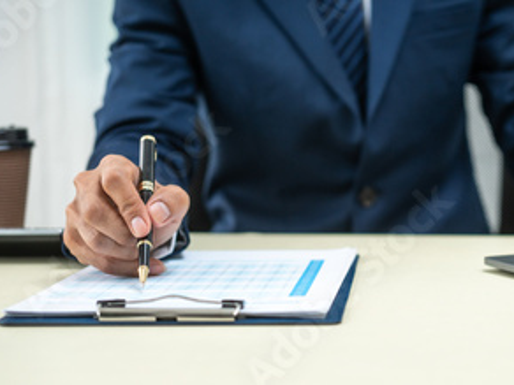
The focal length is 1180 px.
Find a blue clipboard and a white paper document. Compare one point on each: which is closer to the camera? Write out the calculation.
Blue clipboard: pixel (328, 319), depth ≈ 82.9 cm
White paper document: pixel (210, 283), depth ≈ 91.8 cm
Depths: 82.9 < 91.8
Closer to the camera: blue clipboard
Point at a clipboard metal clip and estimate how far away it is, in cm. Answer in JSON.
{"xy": [168, 313], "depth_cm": 82.5}
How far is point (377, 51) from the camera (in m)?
1.40
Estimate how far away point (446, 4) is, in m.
1.44
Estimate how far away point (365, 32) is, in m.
1.43
